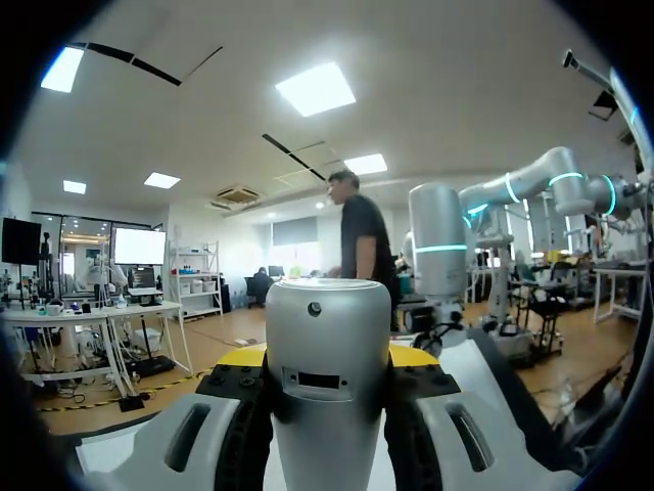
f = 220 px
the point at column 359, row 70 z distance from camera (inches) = 53.8
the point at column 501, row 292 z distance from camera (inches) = 66.4
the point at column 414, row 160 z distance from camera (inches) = 122.2
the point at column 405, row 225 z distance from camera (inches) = 194.9
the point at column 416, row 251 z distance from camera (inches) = 13.7
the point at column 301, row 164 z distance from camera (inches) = 125.1
